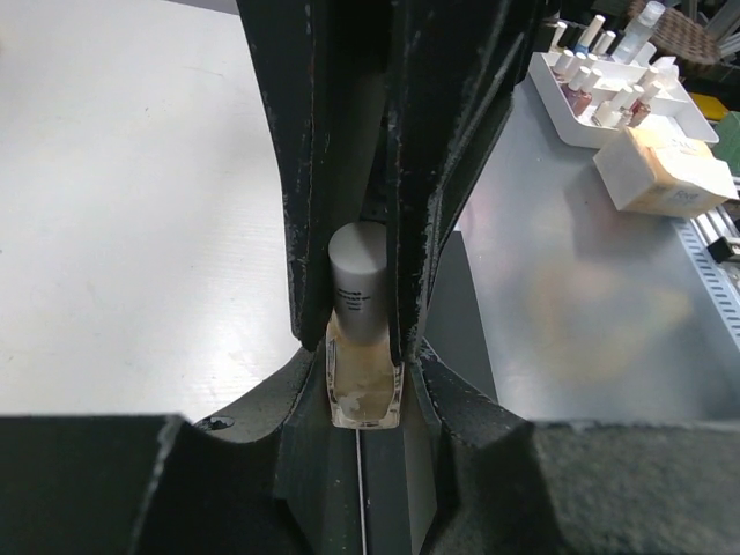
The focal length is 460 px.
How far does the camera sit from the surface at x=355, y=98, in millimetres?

approximately 91 mm

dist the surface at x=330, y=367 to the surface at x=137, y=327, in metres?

approximately 0.31 m

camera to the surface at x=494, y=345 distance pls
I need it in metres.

approximately 0.44 m

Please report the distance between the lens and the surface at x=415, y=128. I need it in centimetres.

approximately 8 cm

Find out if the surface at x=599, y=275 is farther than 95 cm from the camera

nope

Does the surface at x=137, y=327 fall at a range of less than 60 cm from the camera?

yep

